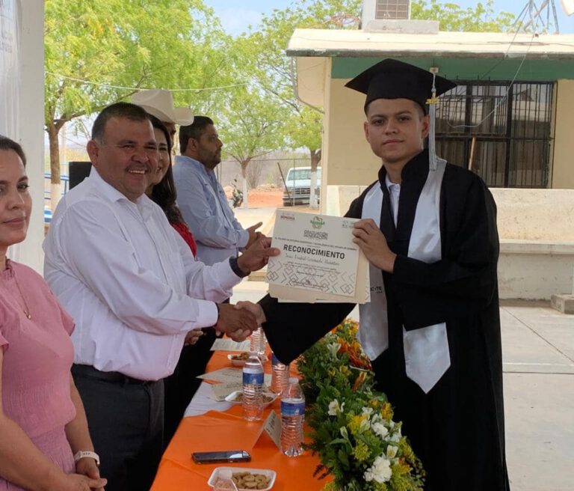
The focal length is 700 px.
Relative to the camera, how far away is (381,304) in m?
3.04

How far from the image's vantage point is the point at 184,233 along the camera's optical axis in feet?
15.3

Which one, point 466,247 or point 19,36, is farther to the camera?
point 19,36

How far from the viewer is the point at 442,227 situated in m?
2.83

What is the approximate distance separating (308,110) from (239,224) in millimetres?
29231

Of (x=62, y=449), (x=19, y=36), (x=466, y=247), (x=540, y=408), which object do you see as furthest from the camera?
(x=540, y=408)

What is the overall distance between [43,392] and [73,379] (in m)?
0.82

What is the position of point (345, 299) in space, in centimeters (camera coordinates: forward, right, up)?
(285, 24, -22)

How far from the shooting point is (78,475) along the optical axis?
2.13m

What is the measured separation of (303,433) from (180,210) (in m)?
3.04

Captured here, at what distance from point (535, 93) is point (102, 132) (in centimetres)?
1201

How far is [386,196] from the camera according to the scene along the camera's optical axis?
3021 millimetres

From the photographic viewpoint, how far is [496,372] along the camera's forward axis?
2830 mm

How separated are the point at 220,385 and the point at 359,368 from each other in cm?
77

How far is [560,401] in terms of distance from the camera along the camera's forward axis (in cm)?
693

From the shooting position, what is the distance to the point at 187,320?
2.90 m

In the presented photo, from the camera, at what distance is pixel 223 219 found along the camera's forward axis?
582 centimetres

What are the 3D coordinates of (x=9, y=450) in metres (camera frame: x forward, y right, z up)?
(1.86, -0.74, -0.55)

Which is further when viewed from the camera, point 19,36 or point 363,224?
point 19,36

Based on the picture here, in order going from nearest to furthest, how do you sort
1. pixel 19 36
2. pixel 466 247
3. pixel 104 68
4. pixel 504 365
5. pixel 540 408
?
1. pixel 466 247
2. pixel 19 36
3. pixel 540 408
4. pixel 504 365
5. pixel 104 68

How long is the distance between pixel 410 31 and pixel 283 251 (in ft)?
42.7

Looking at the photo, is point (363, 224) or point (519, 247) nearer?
point (363, 224)

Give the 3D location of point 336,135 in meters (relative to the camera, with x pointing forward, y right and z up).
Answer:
(13.55, 0.97, 2.13)
